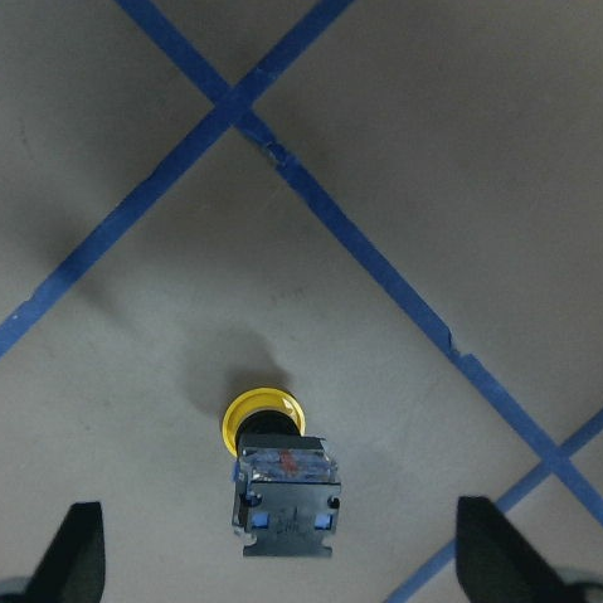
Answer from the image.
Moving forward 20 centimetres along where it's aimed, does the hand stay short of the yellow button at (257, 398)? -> no
